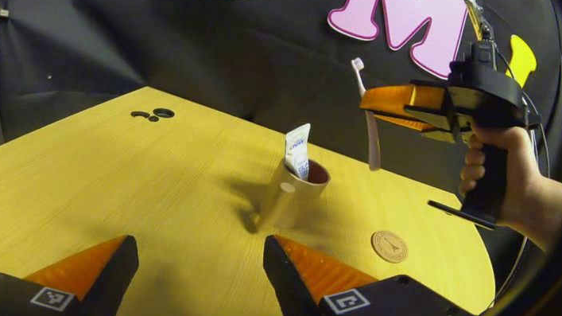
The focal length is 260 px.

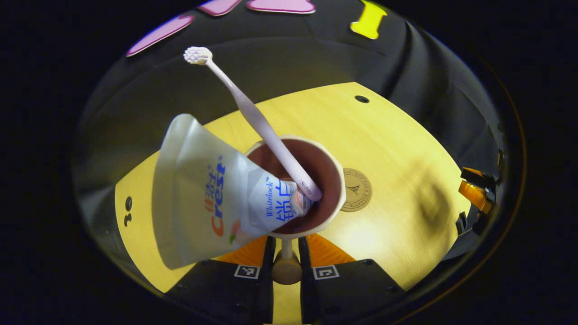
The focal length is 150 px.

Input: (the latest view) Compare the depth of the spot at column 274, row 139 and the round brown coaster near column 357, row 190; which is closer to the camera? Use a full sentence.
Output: From the camera's viewpoint, the closer of the spot at column 274, row 139 and the round brown coaster near column 357, row 190 is the spot at column 274, row 139.
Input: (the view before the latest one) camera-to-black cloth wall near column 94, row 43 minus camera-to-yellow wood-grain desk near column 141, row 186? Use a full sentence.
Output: The distance from the camera to the black cloth wall near column 94, row 43 exceeds that to the yellow wood-grain desk near column 141, row 186 by 14.0 centimeters.
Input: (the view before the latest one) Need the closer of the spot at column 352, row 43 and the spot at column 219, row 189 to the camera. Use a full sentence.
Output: In the comparison between the spot at column 352, row 43 and the spot at column 219, row 189, the closer to the camera is the spot at column 219, row 189.
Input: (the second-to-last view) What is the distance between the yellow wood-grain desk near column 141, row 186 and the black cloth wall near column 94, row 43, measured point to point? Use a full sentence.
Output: The 3D distance between the yellow wood-grain desk near column 141, row 186 and the black cloth wall near column 94, row 43 comes to 48.8 centimeters.
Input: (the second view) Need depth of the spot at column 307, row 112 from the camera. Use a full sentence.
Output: The spot at column 307, row 112 is at a depth of 33.9 centimeters.
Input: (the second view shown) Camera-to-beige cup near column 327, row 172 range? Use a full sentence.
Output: From the lens, the beige cup near column 327, row 172 is about 9.5 centimeters away.
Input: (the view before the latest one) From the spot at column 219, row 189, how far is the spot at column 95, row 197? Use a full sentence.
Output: The estimated distance from the spot at column 95, row 197 to the spot at column 219, row 189 is 18.5 centimeters.
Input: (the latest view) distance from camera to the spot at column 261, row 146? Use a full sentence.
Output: The z-distance from the camera to the spot at column 261, row 146 is 8.9 centimeters.
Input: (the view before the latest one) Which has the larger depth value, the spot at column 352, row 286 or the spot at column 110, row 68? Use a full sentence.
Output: Of the two, the spot at column 352, row 286 and the spot at column 110, row 68, the farther is the spot at column 110, row 68.
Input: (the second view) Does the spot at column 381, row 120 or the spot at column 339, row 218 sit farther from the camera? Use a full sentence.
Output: Comparing how far the spot at column 381, row 120 and the spot at column 339, row 218 are from the camera, the farther is the spot at column 381, row 120.
